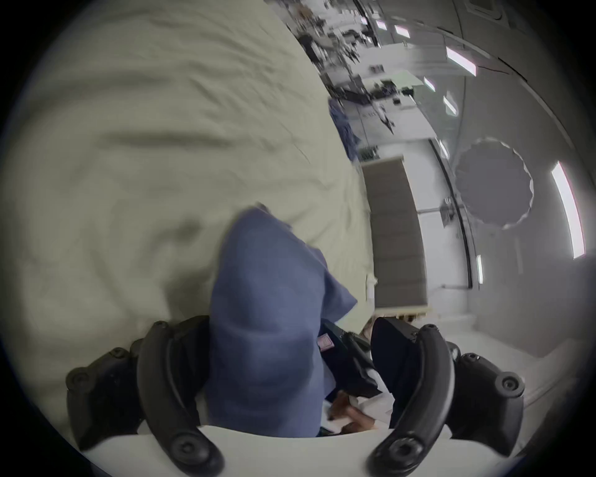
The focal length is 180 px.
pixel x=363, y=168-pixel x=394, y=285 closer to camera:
Pixel x=394, y=285.
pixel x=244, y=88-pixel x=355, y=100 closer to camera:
Pixel x=244, y=88.
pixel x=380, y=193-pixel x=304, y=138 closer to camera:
Pixel x=304, y=138.
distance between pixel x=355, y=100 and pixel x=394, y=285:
255.1 centimetres.
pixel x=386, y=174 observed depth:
116.5 centimetres.
